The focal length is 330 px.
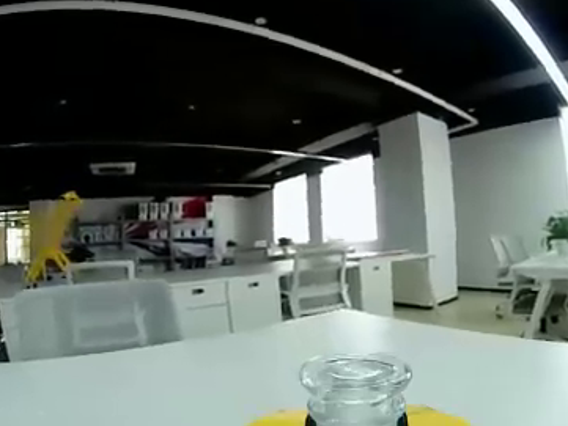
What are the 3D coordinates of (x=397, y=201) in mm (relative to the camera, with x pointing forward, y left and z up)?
(4190, -1475, 158)

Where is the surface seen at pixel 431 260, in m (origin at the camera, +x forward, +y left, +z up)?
(3.740, -1.791, -0.564)

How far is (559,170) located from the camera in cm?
338.1

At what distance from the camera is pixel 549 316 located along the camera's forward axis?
5.658 feet

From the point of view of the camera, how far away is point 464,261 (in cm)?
462.5

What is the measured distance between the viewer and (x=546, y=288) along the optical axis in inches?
57.54

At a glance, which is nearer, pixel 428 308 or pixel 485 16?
pixel 485 16

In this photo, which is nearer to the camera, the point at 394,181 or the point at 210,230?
the point at 394,181

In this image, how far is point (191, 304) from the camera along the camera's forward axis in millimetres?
2023

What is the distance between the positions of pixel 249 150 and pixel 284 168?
35.48 inches

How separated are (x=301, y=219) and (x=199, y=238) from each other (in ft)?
6.105

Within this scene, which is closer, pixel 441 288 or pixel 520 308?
pixel 520 308

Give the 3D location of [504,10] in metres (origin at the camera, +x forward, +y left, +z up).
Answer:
(1.662, -1.441, 1.528)

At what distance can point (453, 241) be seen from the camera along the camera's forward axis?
4028mm

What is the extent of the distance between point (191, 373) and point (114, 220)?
5.552m

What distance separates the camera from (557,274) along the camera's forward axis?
1.417 meters

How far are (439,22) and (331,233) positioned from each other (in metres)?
4.173

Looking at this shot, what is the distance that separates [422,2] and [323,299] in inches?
102.42

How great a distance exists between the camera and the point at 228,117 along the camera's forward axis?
173.14 inches

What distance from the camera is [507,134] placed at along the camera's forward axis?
13.394ft

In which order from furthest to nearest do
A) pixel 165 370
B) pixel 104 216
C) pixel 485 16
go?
pixel 104 216, pixel 485 16, pixel 165 370

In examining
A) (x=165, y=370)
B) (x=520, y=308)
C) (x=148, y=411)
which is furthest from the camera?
(x=520, y=308)

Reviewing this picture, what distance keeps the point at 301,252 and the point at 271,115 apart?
266.1 centimetres
